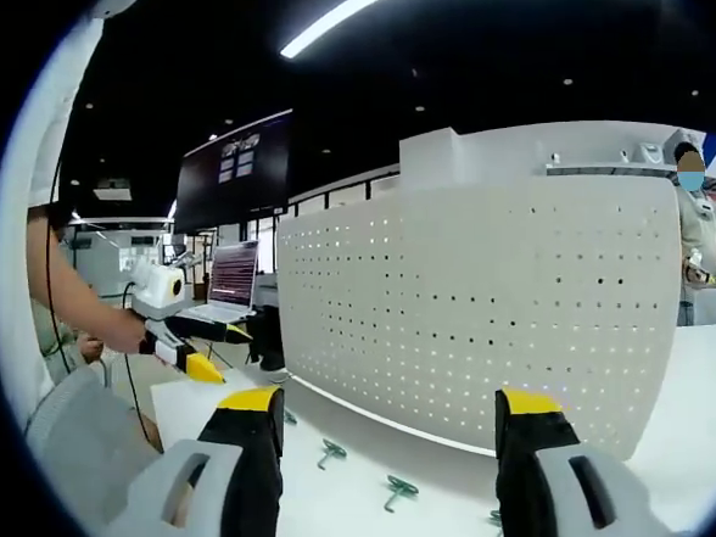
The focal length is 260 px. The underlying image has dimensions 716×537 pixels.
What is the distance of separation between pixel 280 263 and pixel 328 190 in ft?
14.49

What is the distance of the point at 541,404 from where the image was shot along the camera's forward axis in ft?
0.24

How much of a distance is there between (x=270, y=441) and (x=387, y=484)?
0.27m

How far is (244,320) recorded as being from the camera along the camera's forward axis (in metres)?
0.76

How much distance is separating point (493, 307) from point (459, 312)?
4.5cm

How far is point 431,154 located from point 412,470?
9.924 ft

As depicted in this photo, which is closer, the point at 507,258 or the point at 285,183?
the point at 507,258

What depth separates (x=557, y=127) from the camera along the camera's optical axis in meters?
1.80

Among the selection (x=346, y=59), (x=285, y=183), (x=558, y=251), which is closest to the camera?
(x=558, y=251)

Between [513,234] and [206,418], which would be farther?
[206,418]

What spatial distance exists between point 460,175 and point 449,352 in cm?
270.6

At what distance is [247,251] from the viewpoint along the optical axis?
33.35 inches

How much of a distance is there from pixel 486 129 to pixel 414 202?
2.96 meters

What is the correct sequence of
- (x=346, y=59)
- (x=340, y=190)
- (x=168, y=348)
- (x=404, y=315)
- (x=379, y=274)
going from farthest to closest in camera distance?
(x=340, y=190) → (x=346, y=59) → (x=379, y=274) → (x=404, y=315) → (x=168, y=348)

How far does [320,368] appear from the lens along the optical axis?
0.49 m

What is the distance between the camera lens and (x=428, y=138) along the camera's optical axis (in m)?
2.73

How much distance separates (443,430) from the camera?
313 mm

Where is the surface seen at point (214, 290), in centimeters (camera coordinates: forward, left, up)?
(92.9, 58.3, -8.6)

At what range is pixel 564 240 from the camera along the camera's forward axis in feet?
0.68

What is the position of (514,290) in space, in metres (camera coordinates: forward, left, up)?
(0.251, -0.175, -0.025)

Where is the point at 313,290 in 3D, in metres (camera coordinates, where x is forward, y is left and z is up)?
(0.492, 0.086, -0.042)

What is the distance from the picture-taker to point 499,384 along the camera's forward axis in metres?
0.26

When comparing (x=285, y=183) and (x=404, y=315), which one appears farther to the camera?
(x=285, y=183)
